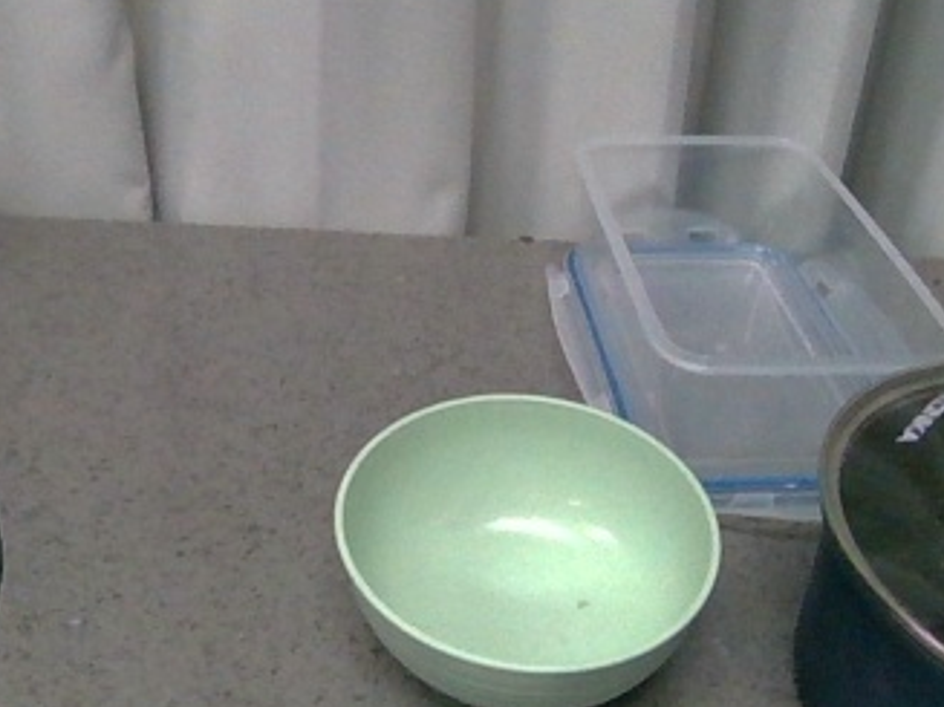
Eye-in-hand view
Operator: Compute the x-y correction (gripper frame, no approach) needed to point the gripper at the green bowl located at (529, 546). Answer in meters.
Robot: You'd move 0.059 m right and 0.254 m down.
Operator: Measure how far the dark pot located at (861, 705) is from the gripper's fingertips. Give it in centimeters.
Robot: Distance is 31.7 cm.
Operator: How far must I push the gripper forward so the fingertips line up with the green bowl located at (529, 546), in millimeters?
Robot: Close to 256 mm.
